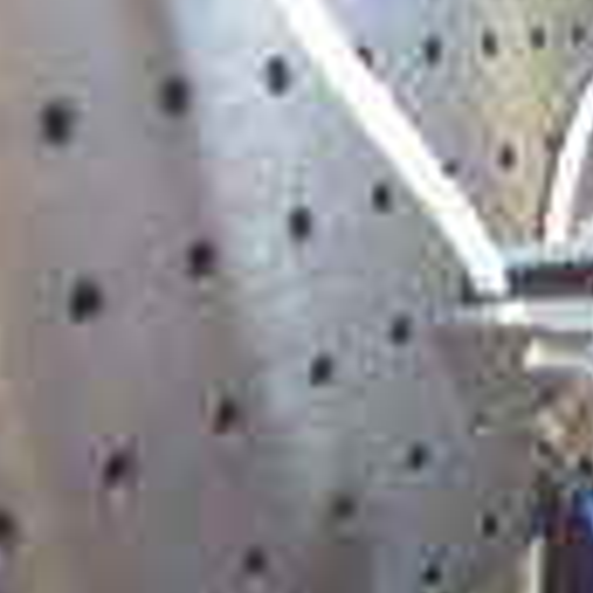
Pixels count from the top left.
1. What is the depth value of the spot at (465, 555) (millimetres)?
188 mm
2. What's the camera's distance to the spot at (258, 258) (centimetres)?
14.9 cm
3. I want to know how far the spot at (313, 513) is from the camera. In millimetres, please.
157 mm
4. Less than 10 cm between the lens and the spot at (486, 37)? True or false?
false
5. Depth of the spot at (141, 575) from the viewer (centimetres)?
13.3 cm
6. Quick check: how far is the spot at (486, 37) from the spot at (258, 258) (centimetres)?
9.3 cm
